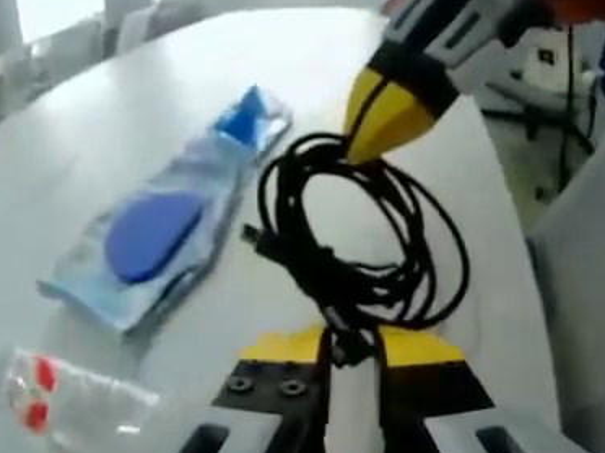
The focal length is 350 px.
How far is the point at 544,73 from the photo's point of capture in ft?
4.064

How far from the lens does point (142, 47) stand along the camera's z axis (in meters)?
1.134

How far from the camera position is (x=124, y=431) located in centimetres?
13.3

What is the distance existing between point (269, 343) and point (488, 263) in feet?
0.686

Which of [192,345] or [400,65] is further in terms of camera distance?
[192,345]

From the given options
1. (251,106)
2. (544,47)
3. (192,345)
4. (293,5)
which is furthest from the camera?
(293,5)

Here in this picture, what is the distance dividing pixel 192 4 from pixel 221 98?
225.8 centimetres

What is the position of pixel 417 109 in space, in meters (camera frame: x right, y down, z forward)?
(0.055, -0.056, 0.154)

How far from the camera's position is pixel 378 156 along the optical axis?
179 mm

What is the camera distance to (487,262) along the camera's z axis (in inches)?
9.56

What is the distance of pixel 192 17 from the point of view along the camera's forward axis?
220.8 cm

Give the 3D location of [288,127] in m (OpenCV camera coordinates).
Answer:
(-0.020, -0.131, 0.447)

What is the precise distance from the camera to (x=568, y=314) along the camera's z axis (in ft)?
0.617

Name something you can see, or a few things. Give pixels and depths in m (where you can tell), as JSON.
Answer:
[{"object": "coiled black cable", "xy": [360, 283]}, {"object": "bottle", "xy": [59, 395]}, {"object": "blue package", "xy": [156, 231], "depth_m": 0.284}]

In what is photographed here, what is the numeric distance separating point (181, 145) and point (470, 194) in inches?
14.08

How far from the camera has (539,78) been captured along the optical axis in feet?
4.095

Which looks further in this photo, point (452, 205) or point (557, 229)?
point (452, 205)

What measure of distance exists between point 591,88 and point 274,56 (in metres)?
1.398
